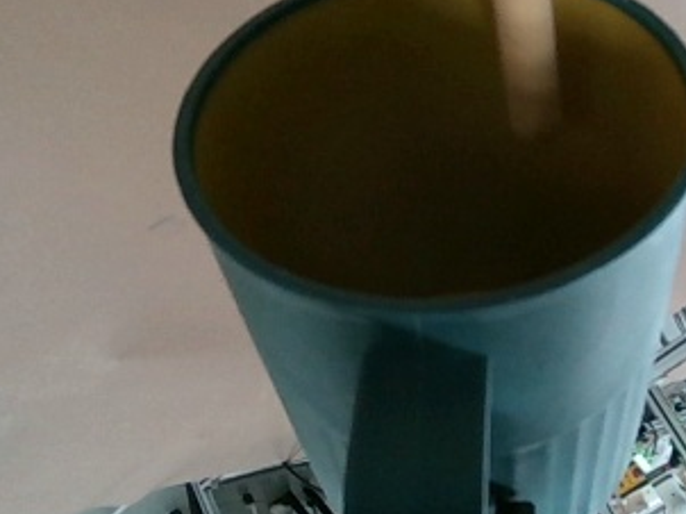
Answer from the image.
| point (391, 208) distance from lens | 19.0 centimetres |
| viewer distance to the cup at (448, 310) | 11.2 centimetres |
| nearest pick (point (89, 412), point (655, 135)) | point (655, 135) |
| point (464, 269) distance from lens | 19.9 centimetres |
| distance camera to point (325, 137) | 17.5 centimetres |
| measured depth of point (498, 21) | 14.3 centimetres |
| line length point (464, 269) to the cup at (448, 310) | 8.8 centimetres |
